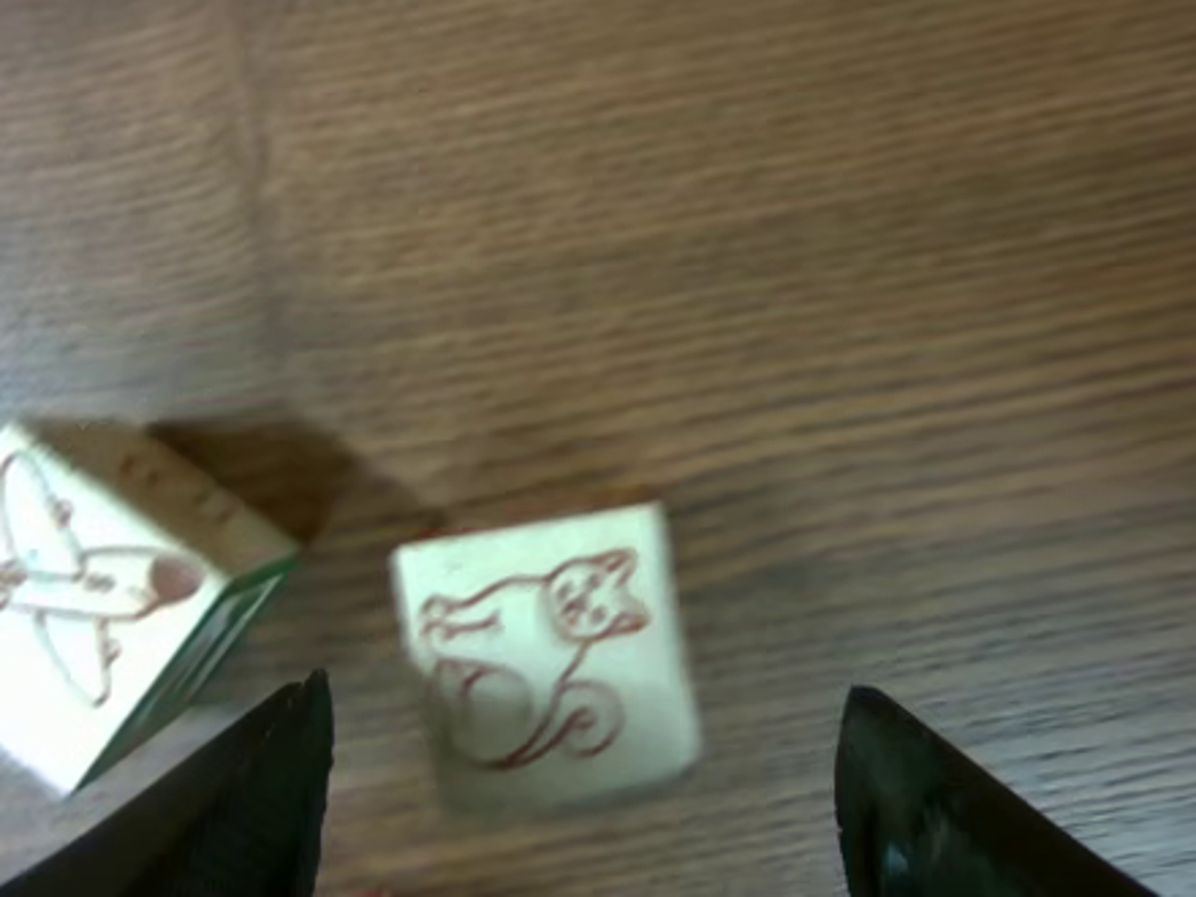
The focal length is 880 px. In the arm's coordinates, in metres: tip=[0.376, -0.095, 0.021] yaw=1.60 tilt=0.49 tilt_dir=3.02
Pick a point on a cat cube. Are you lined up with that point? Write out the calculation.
Cat cube: at (542, 629)
Where the gripper would land: (581, 726)
Error right in the image ≈ -0.004 m
Error up in the image ≈ 0.010 m
Image right, in the arm's axes = (cos(yaw), sin(yaw)) = (cos(1.60), sin(1.60)) = (-0.029, 1.000)
Image up, in the arm's axes = (-sin(yaw), cos(yaw)) = (-1.000, -0.029)
Move = error right * image right + error up * image up = -0.004 * (-0.029, 1.000) + 0.010 * (-1.000, -0.029) = (-0.010, -0.004) m
Target = tip + move = (0.376, -0.095) + (-0.010, -0.004) = (0.366, -0.099) m
Length of the move = sqrt((-0.010)^2 + (-0.004)^2) = 0.011 m
Lined up (within 0.02 m)? 0.011 < 0.02, so yes
